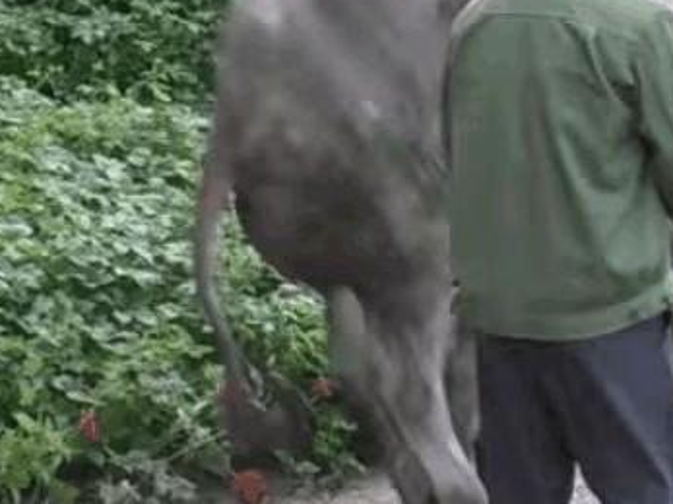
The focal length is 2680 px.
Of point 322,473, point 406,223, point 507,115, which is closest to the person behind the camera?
point 507,115

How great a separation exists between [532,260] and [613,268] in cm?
18

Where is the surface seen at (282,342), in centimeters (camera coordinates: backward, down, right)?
(-929, 31, -19)

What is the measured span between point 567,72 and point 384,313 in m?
1.95

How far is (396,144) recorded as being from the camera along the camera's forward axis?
746cm

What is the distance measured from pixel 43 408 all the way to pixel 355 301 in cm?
133

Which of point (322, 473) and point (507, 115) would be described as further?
point (322, 473)

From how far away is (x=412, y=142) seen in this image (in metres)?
7.48

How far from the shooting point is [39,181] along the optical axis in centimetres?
983

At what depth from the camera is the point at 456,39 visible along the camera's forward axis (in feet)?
19.6

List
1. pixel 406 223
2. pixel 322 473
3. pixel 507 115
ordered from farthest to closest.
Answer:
pixel 322 473 > pixel 406 223 > pixel 507 115

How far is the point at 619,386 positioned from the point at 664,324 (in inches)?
8.8

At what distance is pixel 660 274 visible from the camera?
5.91 metres

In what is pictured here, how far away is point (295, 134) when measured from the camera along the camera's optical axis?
7.45 m

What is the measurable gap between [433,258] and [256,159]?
567 millimetres

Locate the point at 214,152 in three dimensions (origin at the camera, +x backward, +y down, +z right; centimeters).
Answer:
(-759, -28, -35)

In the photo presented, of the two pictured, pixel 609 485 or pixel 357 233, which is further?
pixel 357 233

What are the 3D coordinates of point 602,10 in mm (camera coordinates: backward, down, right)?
(-5759, -521, 573)

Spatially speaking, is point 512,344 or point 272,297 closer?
point 512,344

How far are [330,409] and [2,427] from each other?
130 cm

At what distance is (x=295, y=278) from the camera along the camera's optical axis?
7.67 m

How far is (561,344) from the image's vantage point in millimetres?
5830

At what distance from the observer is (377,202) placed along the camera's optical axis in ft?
24.4
